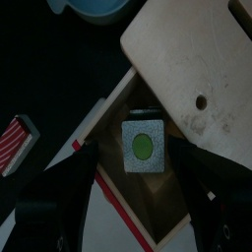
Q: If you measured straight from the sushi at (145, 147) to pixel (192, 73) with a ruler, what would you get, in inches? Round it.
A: About 2 inches.
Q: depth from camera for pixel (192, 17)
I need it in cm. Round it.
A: About 12 centimeters.
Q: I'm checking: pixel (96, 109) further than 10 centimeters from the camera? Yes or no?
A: Yes.
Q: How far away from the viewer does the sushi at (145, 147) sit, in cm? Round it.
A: About 14 centimeters.
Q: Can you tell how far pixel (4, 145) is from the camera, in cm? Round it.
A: About 23 centimeters.
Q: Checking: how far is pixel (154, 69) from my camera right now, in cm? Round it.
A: About 12 centimeters.
